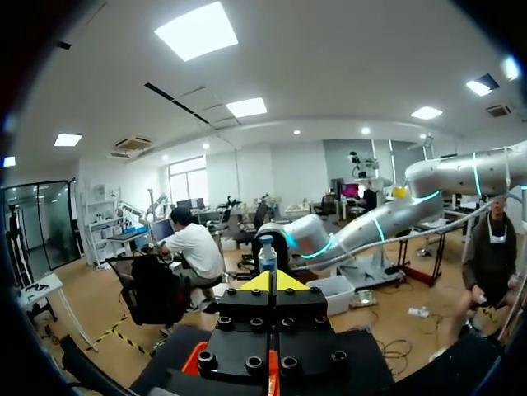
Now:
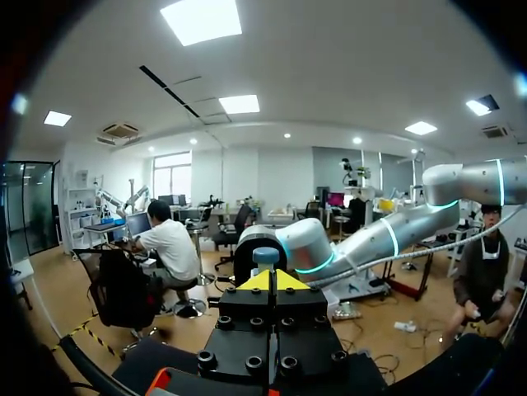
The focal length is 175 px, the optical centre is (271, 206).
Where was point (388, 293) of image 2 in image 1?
[403, 280]
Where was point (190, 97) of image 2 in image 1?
[198, 106]
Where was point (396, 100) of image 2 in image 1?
[397, 88]
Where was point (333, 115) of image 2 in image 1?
[339, 109]
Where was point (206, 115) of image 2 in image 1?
[215, 121]
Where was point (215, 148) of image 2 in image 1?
[228, 151]
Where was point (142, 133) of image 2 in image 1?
[154, 143]
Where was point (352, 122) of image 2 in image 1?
[358, 113]
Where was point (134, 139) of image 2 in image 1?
[147, 149]
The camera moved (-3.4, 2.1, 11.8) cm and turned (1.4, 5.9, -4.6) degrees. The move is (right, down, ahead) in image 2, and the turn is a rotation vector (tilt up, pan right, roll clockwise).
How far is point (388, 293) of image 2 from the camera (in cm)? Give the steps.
Match in image 1: (403, 280)
Lens distortion: too large to triangulate
Estimated depth ≈ 155.0 cm
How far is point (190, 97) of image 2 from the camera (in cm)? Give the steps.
Match in image 1: (198, 106)
Lens distortion: too large to triangulate
Estimated depth ≈ 204.9 cm
